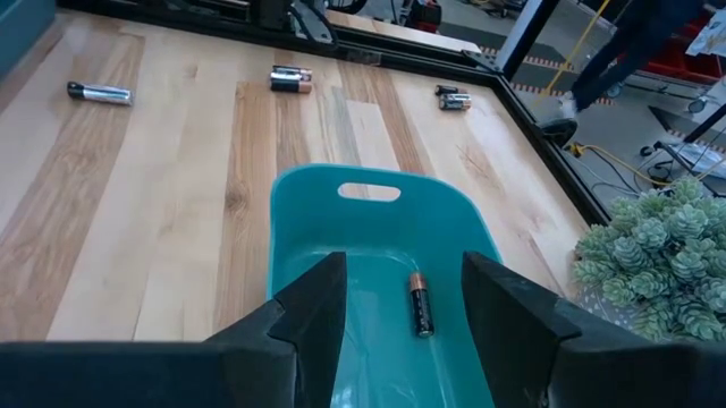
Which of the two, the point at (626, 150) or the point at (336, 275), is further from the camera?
The point at (626, 150)
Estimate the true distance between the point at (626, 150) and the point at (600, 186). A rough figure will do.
Approximately 720 mm
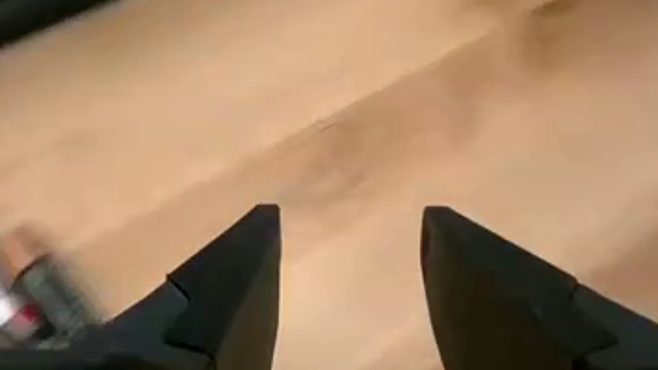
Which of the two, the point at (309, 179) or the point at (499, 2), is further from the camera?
The point at (499, 2)
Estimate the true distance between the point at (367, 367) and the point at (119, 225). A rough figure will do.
Approximately 103 mm
